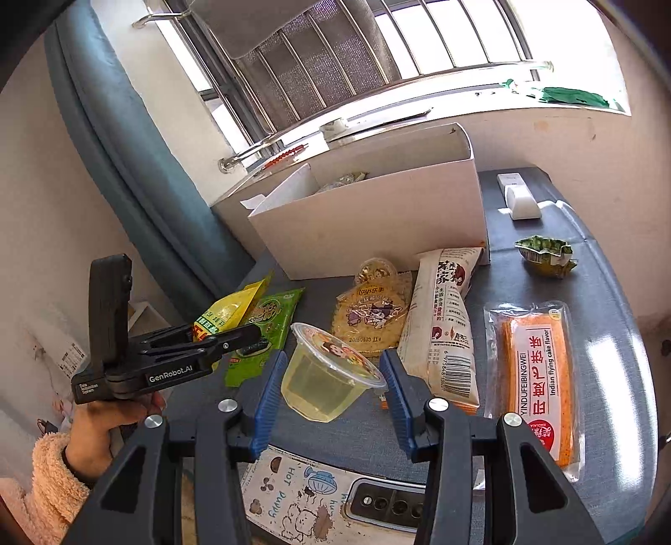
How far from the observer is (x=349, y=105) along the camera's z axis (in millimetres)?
775

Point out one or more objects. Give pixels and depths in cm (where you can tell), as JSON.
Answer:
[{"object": "phone", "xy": [386, 503], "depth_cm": 12.4}, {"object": "white long packet", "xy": [445, 327], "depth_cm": 16.6}, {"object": "blue-grey table", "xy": [608, 315]}, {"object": "small green wrapper", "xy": [545, 252], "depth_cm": 17.4}, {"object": "clear jelly cup", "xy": [327, 373]}, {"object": "orange cake packet", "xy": [537, 377], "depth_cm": 13.1}]

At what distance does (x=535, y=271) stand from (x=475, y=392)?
0.152 metres

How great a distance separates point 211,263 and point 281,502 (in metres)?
0.704

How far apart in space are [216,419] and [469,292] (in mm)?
241

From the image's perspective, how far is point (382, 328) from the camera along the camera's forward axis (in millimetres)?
230

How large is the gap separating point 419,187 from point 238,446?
0.234m

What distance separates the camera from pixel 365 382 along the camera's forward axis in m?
0.092

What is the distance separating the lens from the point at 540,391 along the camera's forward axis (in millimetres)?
123

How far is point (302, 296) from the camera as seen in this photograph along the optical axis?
1.157 feet

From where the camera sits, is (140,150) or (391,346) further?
(140,150)

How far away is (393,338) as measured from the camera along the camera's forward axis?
0.221m

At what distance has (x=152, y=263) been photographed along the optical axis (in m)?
0.766

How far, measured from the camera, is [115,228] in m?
0.788

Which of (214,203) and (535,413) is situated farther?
(214,203)

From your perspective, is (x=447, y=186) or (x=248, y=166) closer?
(x=447, y=186)

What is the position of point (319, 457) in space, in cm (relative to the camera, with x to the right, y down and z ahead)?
(-0.9, 13.6, 17.8)

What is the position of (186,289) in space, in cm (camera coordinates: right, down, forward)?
(-48.2, -0.2, 77.2)
